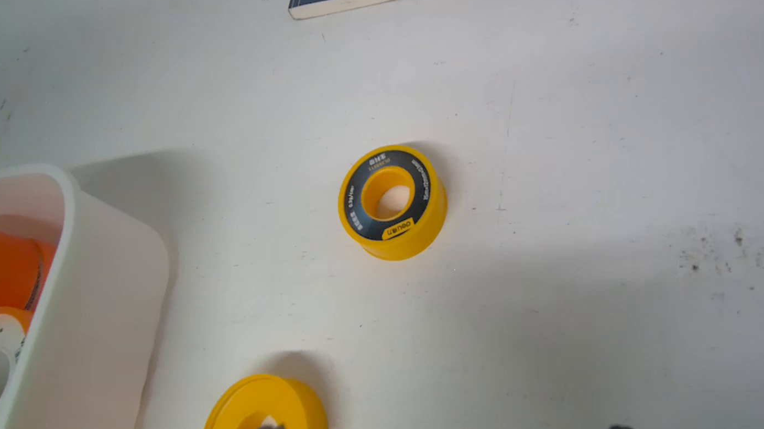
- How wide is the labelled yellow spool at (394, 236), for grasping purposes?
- 5.3 centimetres.
